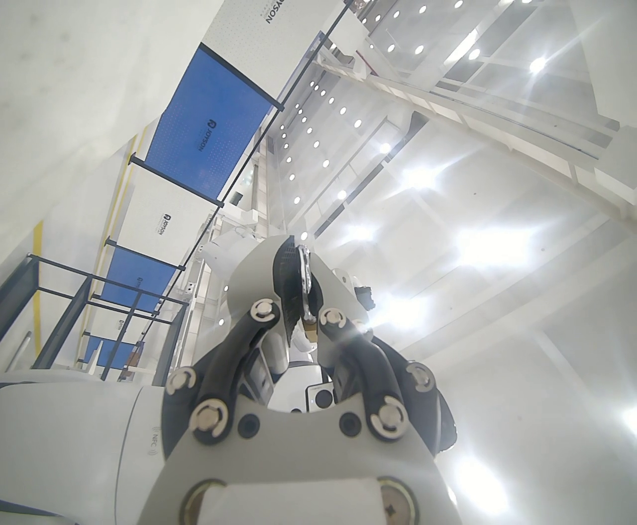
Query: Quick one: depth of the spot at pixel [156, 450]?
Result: 0.33m, roughly.
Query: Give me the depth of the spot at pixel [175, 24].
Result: Roughly 0.25m.
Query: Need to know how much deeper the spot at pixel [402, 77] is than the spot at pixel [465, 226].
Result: My estimate is 2.04m.
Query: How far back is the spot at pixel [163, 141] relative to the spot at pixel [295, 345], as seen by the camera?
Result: My estimate is 2.13m.
